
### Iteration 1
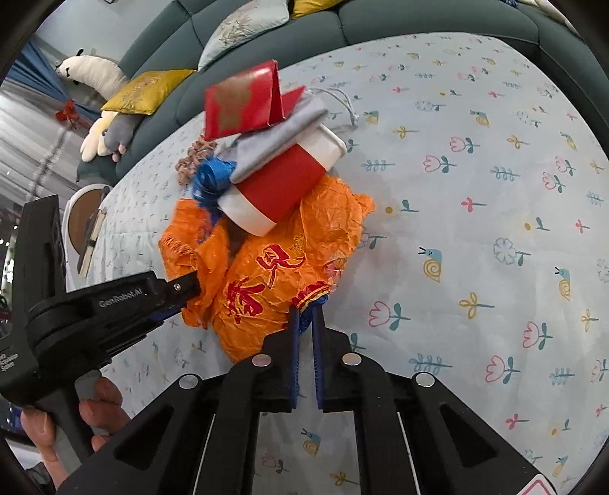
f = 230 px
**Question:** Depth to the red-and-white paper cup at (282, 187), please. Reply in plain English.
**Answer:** The distance between the lens and the red-and-white paper cup at (282, 187) is 13.8 cm.

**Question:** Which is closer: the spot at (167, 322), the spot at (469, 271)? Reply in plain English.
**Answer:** Between the spot at (167, 322) and the spot at (469, 271), the one that comes first in depth is the spot at (469, 271).

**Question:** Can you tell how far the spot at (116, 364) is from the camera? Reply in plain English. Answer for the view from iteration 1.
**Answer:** The spot at (116, 364) sits 25.7 cm from the camera.

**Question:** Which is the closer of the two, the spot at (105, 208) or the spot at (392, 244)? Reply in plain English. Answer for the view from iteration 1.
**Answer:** When the spot at (105, 208) and the spot at (392, 244) are compared by distance to the camera, the closer is the spot at (392, 244).


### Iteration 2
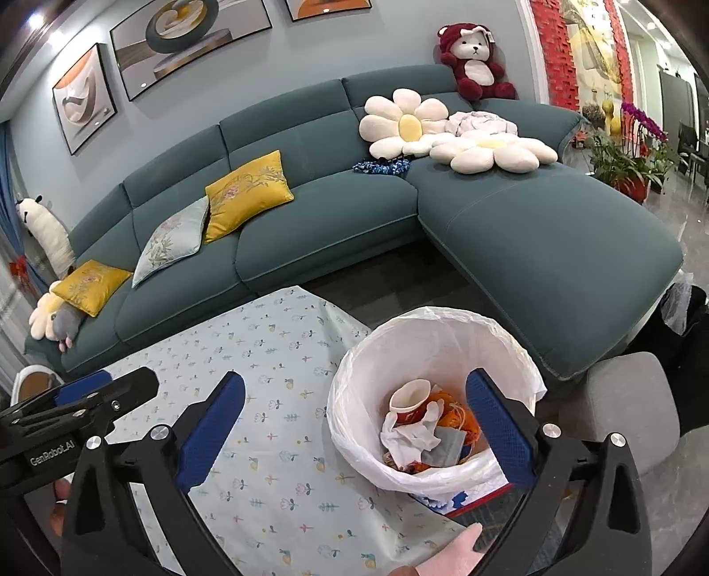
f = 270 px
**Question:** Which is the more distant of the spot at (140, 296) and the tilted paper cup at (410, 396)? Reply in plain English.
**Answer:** Seen from the camera, of the spot at (140, 296) and the tilted paper cup at (410, 396) the further one is the spot at (140, 296).

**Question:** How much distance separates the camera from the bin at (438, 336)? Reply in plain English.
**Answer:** From the viewpoint of this photo, the bin at (438, 336) is 40.8 cm away.

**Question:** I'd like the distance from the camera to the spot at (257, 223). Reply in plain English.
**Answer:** The distance between the lens and the spot at (257, 223) is 99.4 cm.

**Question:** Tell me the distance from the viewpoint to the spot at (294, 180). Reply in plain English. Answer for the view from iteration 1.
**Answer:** The scene depth at the spot at (294, 180) is 13.7 cm.

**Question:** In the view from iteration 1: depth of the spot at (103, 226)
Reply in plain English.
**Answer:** The range from the camera to the spot at (103, 226) is 49.2 cm.

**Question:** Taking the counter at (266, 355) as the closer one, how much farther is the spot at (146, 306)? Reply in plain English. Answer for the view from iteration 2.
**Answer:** The offset in depth of the spot at (146, 306) relative to the counter at (266, 355) is 44.2 cm.

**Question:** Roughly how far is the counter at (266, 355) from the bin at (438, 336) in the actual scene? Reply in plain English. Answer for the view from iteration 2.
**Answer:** The straight-line distance between the counter at (266, 355) and the bin at (438, 336) is 28.7 cm.

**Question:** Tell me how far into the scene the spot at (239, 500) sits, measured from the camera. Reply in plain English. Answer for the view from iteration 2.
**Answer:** Measured from the camera, the spot at (239, 500) is 26.4 cm away.

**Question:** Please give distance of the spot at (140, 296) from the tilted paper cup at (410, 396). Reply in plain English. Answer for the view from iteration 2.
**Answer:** The Euclidean distance from the spot at (140, 296) to the tilted paper cup at (410, 396) measures 114.1 cm.

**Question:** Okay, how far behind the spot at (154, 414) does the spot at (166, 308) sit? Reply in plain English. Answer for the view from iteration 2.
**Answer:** Along the depth axis, the spot at (166, 308) lies beyond the spot at (154, 414) by 49.5 cm.

